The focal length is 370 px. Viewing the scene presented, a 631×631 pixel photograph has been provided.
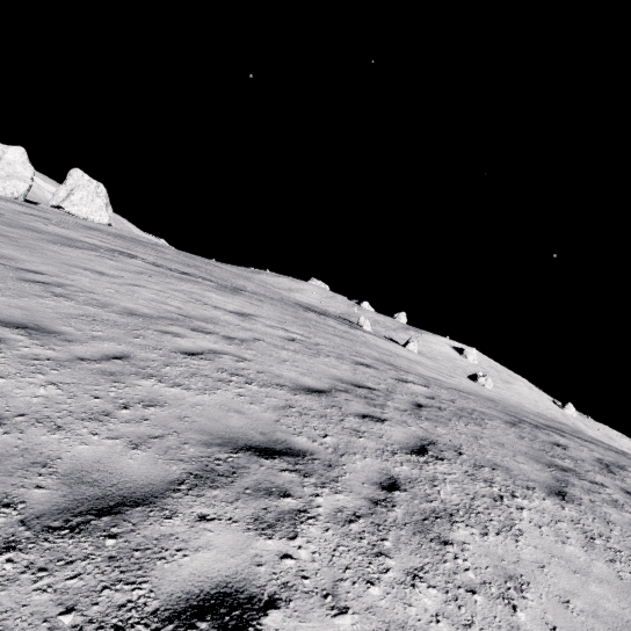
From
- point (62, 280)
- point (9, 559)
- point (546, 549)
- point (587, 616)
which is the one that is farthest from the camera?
point (62, 280)

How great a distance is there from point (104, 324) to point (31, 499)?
457 centimetres

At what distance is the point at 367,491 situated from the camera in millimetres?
3901

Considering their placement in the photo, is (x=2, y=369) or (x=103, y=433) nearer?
(x=103, y=433)

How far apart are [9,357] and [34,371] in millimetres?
426

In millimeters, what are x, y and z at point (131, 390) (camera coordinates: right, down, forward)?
(-2222, 923, 4656)

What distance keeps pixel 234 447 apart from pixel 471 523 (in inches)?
105

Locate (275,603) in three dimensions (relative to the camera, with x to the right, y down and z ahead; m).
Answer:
(-0.25, 1.85, 2.38)

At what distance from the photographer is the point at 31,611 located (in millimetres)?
1990

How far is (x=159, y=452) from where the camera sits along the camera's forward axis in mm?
3596

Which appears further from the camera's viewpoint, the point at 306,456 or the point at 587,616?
the point at 306,456

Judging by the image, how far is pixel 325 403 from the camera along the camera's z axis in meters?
6.22

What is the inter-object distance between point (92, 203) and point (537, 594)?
198 feet

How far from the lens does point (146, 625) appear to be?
2.06 metres

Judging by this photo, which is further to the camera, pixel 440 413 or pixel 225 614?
pixel 440 413

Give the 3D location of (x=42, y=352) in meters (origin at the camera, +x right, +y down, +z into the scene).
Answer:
(-3.45, 0.48, 4.92)

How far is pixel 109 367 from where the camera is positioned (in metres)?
5.09

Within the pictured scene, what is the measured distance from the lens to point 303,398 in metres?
6.12

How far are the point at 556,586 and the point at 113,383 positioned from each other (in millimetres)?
5149

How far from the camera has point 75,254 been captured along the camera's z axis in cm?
1266

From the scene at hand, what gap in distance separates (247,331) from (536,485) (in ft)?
23.4

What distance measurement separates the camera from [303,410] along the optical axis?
562cm

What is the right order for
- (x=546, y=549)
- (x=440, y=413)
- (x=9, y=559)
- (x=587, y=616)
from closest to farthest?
(x=9, y=559) < (x=587, y=616) < (x=546, y=549) < (x=440, y=413)
